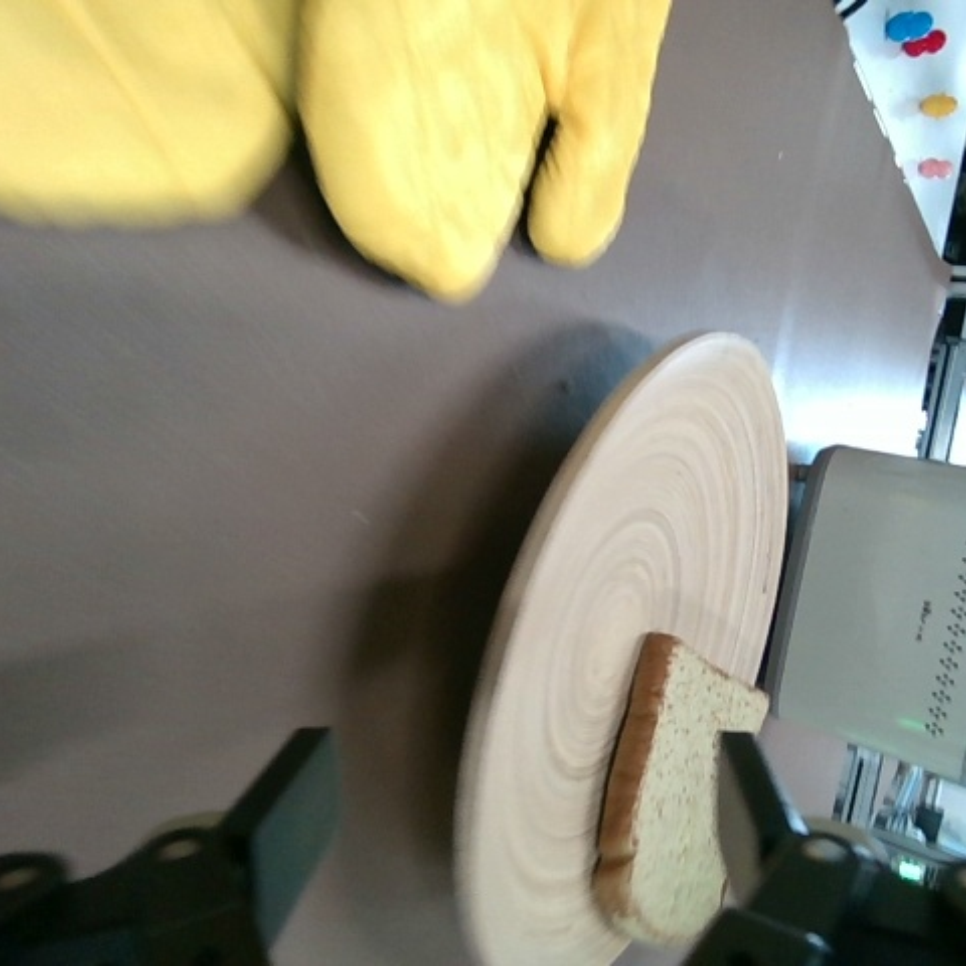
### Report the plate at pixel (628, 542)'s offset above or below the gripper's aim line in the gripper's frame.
Up by 0.029 m

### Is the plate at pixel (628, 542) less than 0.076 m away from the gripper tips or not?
No

